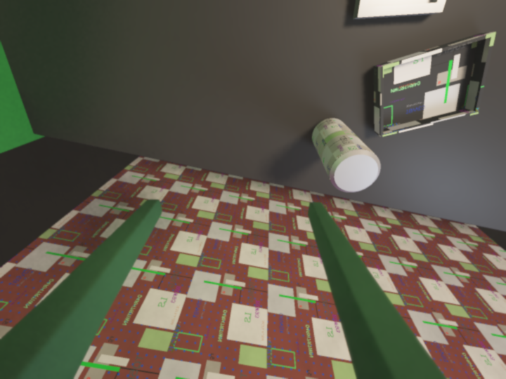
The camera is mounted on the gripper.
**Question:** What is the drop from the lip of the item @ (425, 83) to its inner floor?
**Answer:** 2 centimetres

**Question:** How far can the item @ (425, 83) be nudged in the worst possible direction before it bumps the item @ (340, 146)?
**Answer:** 4 centimetres

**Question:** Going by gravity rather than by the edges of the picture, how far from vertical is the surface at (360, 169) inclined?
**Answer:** 90 deg

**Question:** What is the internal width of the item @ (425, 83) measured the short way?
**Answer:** 9 centimetres

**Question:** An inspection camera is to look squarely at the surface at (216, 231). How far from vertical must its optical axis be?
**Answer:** 90 deg

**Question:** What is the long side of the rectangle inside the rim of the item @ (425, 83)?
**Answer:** 12 centimetres

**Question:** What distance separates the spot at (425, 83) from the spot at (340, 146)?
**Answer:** 18 centimetres

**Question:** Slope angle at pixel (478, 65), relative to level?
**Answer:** 90 deg

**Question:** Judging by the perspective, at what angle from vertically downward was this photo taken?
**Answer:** 33 deg

